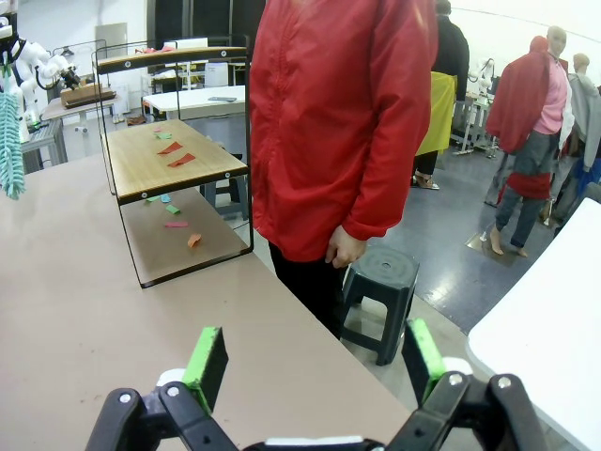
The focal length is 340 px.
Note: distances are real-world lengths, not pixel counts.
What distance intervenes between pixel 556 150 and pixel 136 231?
2.383m

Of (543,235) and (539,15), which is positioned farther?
(539,15)

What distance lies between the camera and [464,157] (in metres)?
4.116

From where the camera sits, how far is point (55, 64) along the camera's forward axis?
1694 mm

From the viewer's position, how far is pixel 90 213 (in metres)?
0.684

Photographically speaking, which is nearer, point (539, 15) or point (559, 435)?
point (559, 435)

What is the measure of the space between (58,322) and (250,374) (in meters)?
0.312

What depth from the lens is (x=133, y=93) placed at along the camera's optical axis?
17.259 ft

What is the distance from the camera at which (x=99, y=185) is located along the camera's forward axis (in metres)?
0.817

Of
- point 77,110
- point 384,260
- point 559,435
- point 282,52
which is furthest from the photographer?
point 77,110

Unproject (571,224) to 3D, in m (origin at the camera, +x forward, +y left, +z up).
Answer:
(0.787, -0.814, 0.035)

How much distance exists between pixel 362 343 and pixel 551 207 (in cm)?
258.5

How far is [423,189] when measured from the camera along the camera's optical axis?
9.979ft

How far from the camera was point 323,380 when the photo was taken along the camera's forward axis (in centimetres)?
38.5

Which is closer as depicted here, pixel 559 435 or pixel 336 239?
pixel 559 435

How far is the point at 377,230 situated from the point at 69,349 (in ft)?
1.835

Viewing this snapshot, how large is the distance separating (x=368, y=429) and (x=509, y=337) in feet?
0.922

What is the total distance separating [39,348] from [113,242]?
0.275 metres

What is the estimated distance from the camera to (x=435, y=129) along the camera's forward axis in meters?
2.586

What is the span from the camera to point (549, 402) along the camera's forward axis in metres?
0.334

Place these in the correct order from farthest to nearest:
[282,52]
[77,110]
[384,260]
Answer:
[77,110]
[384,260]
[282,52]

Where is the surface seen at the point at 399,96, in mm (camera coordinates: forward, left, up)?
(516, -165, 233)

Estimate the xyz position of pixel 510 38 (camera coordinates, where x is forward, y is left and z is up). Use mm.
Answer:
(4240, -3543, 3329)
